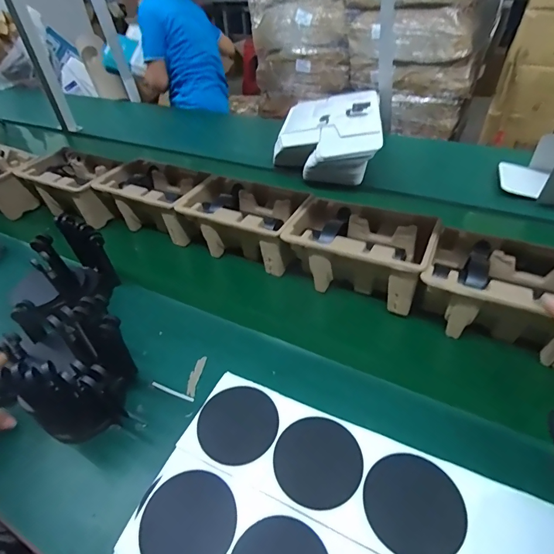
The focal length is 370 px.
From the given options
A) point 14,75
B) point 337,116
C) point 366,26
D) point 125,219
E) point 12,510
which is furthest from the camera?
point 14,75

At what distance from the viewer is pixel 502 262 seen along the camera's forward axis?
531 millimetres

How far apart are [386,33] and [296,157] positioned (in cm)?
46.5

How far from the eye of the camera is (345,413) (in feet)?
1.685

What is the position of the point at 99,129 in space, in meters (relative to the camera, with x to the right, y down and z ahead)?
(-0.660, -0.549, 1.370)

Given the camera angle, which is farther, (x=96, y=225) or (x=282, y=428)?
(x=96, y=225)

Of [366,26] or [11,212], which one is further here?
[366,26]

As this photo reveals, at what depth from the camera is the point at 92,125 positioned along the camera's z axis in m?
1.364

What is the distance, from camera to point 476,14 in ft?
4.703

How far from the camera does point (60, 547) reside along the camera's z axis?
0.412 m

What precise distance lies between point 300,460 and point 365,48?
185.4 cm

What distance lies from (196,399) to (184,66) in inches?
60.97

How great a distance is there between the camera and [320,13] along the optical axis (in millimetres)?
1705

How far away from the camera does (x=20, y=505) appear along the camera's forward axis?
0.450 meters

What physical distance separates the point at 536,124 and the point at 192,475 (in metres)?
1.746

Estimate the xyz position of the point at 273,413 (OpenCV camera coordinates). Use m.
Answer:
(-0.004, 0.163, 0.439)

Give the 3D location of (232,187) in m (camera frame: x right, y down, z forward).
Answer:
(-0.090, -0.179, 0.737)

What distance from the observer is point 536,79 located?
139.3 cm

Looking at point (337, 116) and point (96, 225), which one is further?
point (337, 116)

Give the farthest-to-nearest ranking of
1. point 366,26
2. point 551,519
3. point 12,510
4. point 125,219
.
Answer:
point 366,26 → point 125,219 → point 12,510 → point 551,519

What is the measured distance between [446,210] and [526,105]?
917 millimetres

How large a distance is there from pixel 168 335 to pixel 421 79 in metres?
1.650

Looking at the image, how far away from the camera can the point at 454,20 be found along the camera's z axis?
1480 mm
